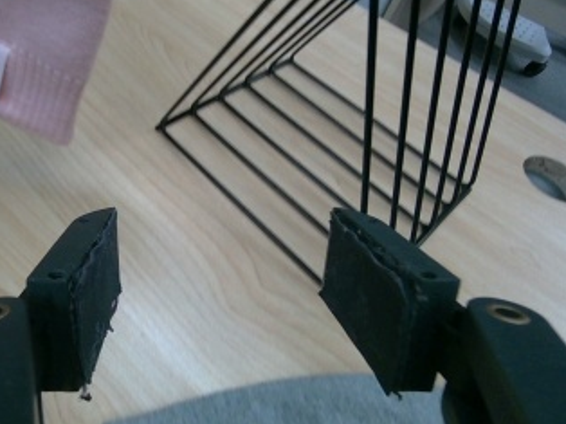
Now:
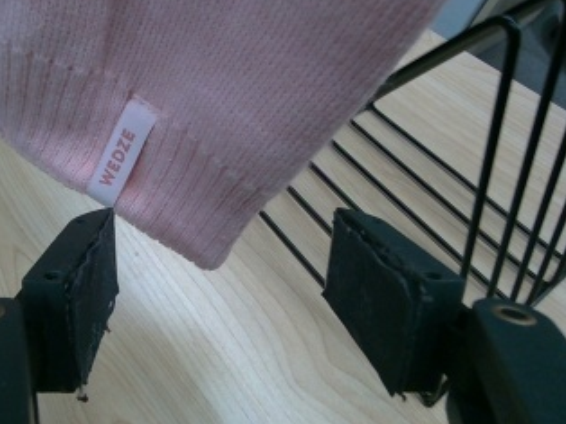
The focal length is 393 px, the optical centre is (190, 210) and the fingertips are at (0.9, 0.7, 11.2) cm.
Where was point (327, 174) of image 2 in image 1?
[254, 122]
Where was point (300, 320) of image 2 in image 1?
[232, 253]
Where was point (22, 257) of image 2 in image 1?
out of view
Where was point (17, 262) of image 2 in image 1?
out of view
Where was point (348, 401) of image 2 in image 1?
[282, 321]
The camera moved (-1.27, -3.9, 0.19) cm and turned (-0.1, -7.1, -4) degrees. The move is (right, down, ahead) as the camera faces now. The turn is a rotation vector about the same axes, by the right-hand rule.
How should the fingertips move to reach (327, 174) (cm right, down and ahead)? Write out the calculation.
Same point in image 1: (254, 122)
Lens distortion: small
With the camera's turn undone = (254, 122) rotated by (0.1, 7.1, 4) degrees = (312, 125)
Shift in y = 125 - 174 = -49 px
Pixels from centre = 125 - 210 = -85 px
Depth = (focal length * move down - pixels from centre * move ahead) / shift = (393 * (-3.9) - (-85) * 0.19) / (-49) = (-1532.7 - (-16.15)) / (-49) = -1516.55 / (-49) = 30.9 cm
Right of the camera = (x - centre x) * depth / focal length = (327 - 190) * 30.9 / 393 = 10.8 cm
Down from the camera = (y - centre y) * depth / focal length = (174 - 210) * 30.9 / 393 = -2.8 cm
Offset = (right, down, depth) - fingertips = (10.8, -2.8, 30.9) - (0.9, 0.7, 11.2) = (9.9, -3.5, 19.7) cm
Between the fingers? no
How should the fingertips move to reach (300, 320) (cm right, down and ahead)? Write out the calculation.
Same point in image 1: (232, 253)
Lens distortion: small
With the camera's turn undone = (232, 253) rotated by (0.1, 7.1, 4) degrees = (279, 258)
Shift in y = 258 - 320 = -62 px
Pixels from centre = 258 - 210 = 48 px
Depth = (focal length * move down - pixels from centre * move ahead) / shift = (393 * (-3.9) - 48 * 0.19) / (-62) = (-1532.7 - 9.12) / (-62) = -1541.82 / (-62) = 24.9 cm
Right of the camera = (x - centre x) * depth / focal length = (300 - 190) * 24.9 / 393 = 7.0 cm
Down from the camera = (y - centre y) * depth / focal length = (320 - 210) * 24.9 / 393 = 7.0 cm
Offset = (right, down, depth) - fingertips = (7.0, 7.0, 24.9) - (0.9, 0.7, 11.2) = (6.1, 6.3, 13.7) cm
Between the fingers? no
